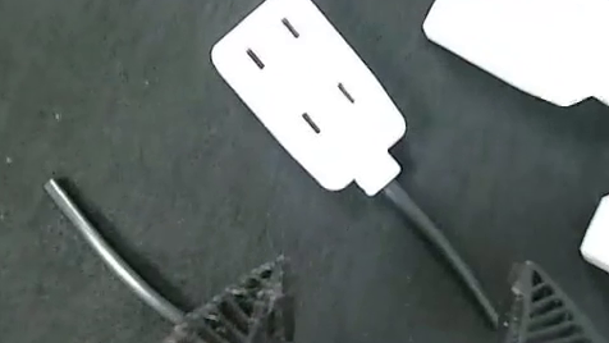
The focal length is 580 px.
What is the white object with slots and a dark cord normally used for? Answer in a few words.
Plugging in electrical devices

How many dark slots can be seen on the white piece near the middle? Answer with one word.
Four

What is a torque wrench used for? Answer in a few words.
Tightening bolts to a set torque

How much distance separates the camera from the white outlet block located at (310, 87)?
Approx. 148 mm.

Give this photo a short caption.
White outlet block on a dark surface

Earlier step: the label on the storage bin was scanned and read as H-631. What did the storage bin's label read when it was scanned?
The storage bin's label read H-631.

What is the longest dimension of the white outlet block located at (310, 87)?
Approx. 56 mm.

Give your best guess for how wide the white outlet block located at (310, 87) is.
Approx. 31 mm.

